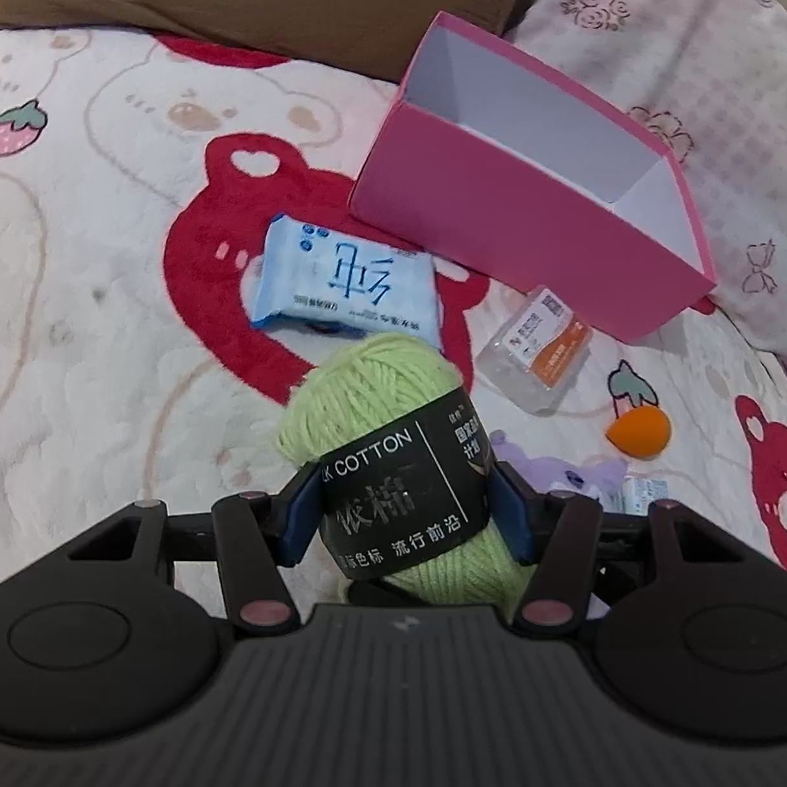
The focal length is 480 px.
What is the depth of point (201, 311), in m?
0.26
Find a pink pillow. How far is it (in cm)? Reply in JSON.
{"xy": [760, 177], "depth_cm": 43.0}
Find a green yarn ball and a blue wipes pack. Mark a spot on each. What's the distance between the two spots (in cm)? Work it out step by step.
Green yarn ball: at (374, 381), depth ≈ 15.1 cm
Blue wipes pack: at (325, 277), depth ≈ 29.0 cm
Offset in the image plane ≈ 7.0 cm
Depth offset = 29.0 - 15.1 = 13.9 cm
Distance = √(offset in the image plane² + depth offset²) = √(7.0² + 13.9²) = 15.6 cm
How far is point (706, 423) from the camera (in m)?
0.41
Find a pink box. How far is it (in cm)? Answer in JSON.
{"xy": [496, 163], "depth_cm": 28.3}
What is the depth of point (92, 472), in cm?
19.4
